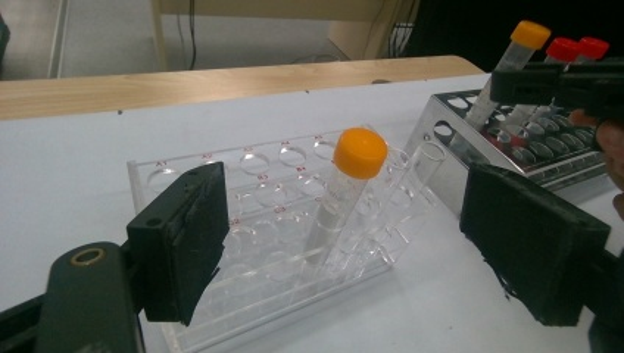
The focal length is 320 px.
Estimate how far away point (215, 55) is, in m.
1.838
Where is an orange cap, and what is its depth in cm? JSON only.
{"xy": [361, 150], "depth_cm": 12.7}
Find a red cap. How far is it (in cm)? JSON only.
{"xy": [564, 47], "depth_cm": 24.7}
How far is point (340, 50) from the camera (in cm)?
221.2
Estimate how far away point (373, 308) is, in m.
0.211
